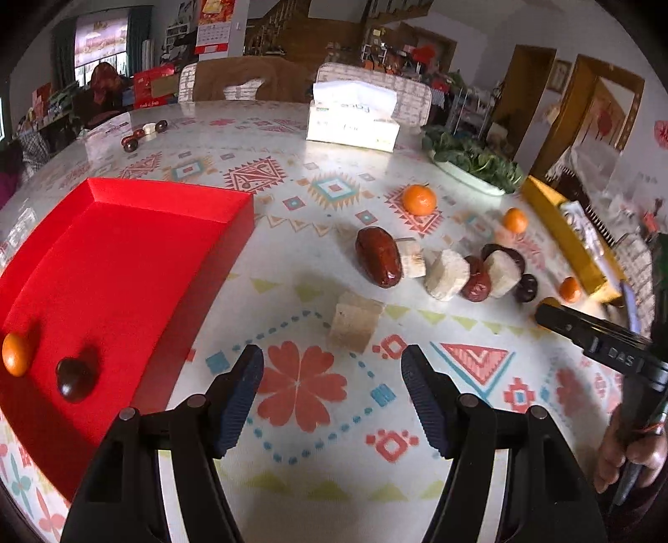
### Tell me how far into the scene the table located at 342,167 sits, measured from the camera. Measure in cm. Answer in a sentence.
Measured from the camera, the table located at 342,167 is 30.6 centimetres away.

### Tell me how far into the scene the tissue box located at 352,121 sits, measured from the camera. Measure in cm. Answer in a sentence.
Measured from the camera, the tissue box located at 352,121 is 32.4 centimetres away.

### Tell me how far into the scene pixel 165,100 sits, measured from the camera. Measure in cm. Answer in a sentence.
Measured from the camera, pixel 165,100 is 159.1 centimetres away.

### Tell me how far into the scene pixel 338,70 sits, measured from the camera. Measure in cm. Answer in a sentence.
Measured from the camera, pixel 338,70 is 63.4 centimetres away.

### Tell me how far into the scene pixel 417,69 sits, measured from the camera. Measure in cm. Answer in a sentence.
Measured from the camera, pixel 417,69 is 205.5 centimetres away.

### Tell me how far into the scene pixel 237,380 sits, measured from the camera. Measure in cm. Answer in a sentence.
Measured from the camera, pixel 237,380 is 8.4 centimetres away.

